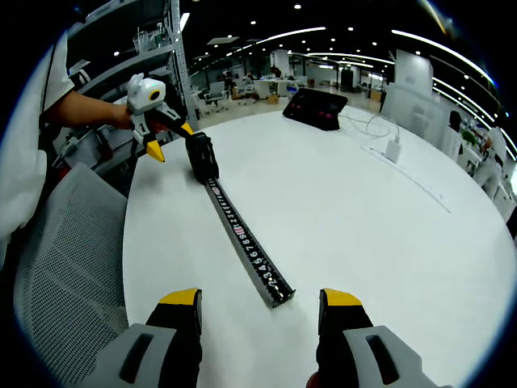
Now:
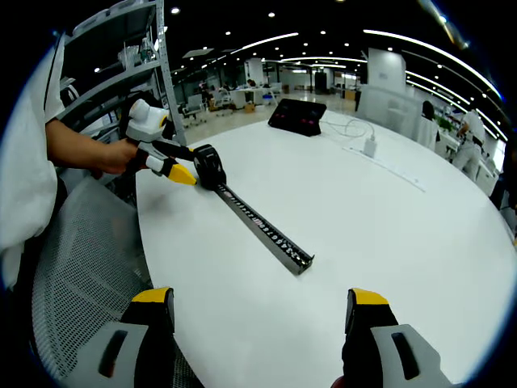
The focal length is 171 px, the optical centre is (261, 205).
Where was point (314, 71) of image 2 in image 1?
[341, 68]
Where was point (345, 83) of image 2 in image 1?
[371, 83]
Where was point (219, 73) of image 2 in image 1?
[244, 63]
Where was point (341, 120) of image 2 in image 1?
[363, 115]
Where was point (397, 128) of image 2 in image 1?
[421, 134]
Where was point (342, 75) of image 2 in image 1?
[369, 75]
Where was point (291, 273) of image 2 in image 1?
[264, 303]
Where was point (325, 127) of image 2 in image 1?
[344, 122]
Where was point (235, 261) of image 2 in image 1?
[204, 274]
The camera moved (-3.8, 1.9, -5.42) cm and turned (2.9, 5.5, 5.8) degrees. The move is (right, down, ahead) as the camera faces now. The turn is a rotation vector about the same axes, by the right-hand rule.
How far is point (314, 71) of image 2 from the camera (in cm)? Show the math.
Same point in image 1: (341, 68)
Lens distortion: too large to triangulate
Depth by eye ≈ 424.5 cm
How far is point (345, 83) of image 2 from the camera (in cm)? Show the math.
Same point in image 1: (371, 83)
Lens distortion: too large to triangulate
Depth by eye ≈ 397.4 cm
